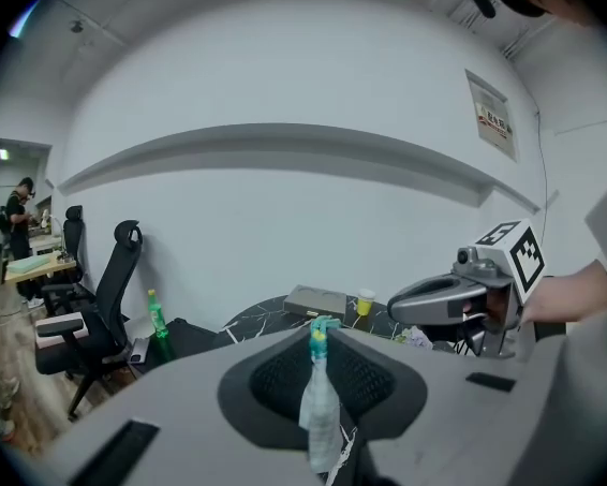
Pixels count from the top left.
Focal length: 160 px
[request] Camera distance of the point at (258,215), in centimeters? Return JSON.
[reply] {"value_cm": 79.2}
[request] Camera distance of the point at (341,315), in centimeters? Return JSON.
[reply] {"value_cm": 54.5}
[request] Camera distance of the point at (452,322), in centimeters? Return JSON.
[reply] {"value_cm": 10.9}
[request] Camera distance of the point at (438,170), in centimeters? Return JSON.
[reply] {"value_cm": 67.8}
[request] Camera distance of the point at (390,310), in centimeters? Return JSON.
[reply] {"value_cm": 14.9}
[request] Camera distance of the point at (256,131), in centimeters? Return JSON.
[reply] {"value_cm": 66.9}
